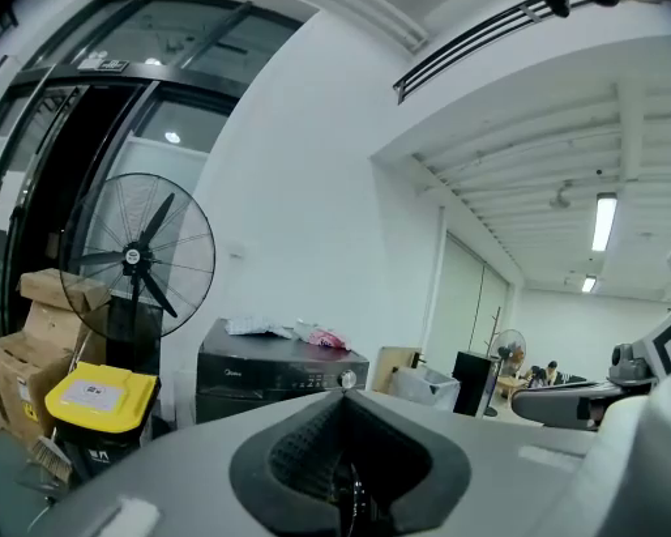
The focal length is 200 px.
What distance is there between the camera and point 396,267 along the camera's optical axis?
1.75 meters

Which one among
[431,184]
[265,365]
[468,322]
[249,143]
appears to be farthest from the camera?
[468,322]

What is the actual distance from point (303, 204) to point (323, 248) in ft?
1.11

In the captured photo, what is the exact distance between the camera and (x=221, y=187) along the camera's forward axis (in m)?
1.11

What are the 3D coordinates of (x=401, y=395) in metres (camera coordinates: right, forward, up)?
(0.589, 1.481, -1.125)

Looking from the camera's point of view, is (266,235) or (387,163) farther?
(387,163)

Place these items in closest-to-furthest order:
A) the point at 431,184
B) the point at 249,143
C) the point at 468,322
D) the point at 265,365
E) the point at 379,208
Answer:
the point at 265,365 → the point at 249,143 → the point at 379,208 → the point at 431,184 → the point at 468,322

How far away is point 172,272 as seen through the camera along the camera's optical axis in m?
0.80

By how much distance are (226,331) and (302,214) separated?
3.028 feet

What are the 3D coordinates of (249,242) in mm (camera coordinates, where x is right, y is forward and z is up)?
(-533, 1190, 170)

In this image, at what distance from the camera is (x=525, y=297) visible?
11.747 ft

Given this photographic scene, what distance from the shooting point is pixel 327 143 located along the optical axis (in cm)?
145.3

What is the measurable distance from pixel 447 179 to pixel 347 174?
1.28m

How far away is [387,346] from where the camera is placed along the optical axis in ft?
5.49

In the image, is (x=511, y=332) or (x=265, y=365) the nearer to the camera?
(x=265, y=365)

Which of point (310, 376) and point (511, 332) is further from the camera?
point (511, 332)

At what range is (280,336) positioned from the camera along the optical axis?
79.0 cm

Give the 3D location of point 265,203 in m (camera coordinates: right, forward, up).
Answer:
(-0.452, 1.239, 0.430)

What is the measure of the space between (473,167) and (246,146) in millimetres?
2049

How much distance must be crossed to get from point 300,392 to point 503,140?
226.0cm

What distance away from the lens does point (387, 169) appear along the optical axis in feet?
5.73

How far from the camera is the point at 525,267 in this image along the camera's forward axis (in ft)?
10.49

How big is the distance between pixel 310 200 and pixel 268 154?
42.9cm
